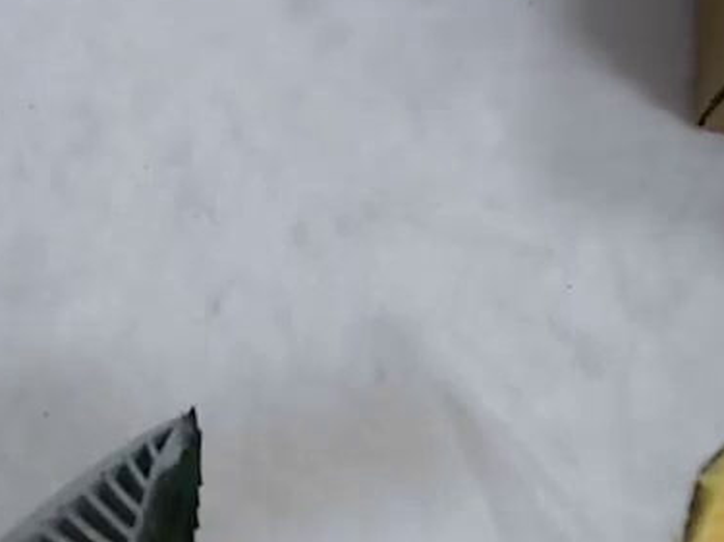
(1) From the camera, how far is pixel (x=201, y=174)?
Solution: I'd say 19.4 cm.
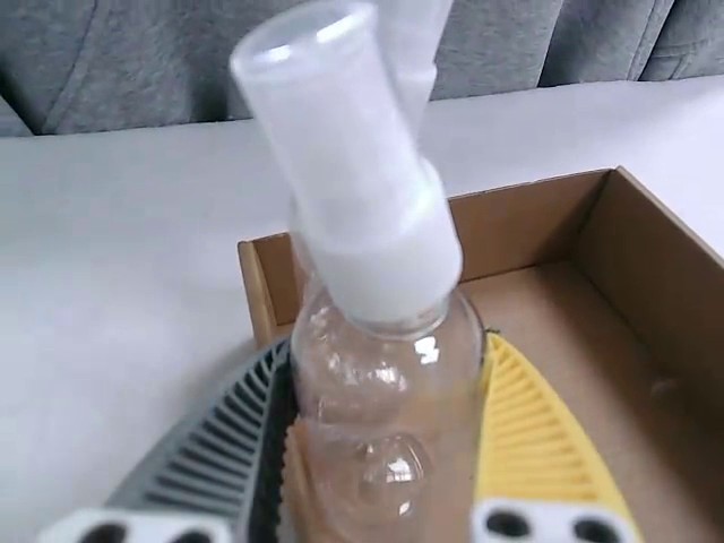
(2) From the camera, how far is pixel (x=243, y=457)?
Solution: I'd say 9.1 cm.
